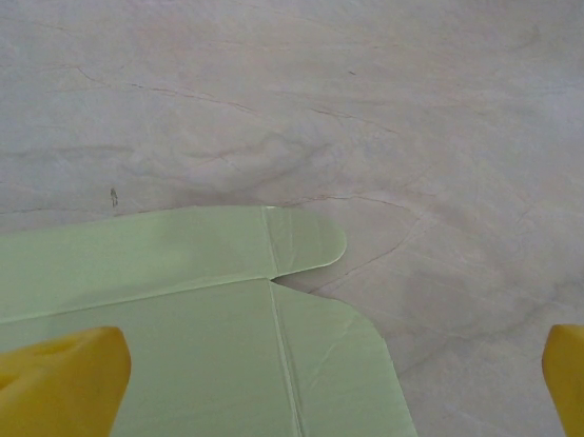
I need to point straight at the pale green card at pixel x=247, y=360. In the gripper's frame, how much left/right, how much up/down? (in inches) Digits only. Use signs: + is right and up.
(-1.2, -1.7)
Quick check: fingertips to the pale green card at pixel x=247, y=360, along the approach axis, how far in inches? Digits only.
1.4
